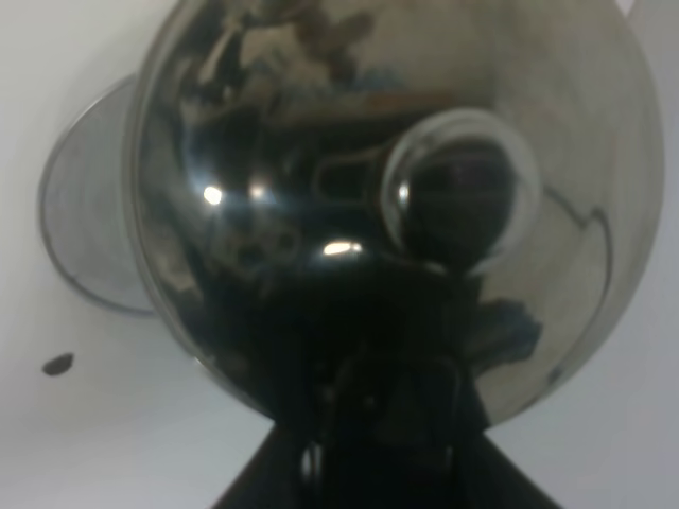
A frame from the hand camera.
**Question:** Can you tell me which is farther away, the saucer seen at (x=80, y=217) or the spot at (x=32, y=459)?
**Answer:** The more distant is the spot at (x=32, y=459).

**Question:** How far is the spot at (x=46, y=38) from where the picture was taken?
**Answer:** Around 158 mm.

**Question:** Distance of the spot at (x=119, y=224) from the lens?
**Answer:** It's about 198 mm away.

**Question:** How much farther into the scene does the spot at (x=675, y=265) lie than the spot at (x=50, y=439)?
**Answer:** My estimate is 82 mm.

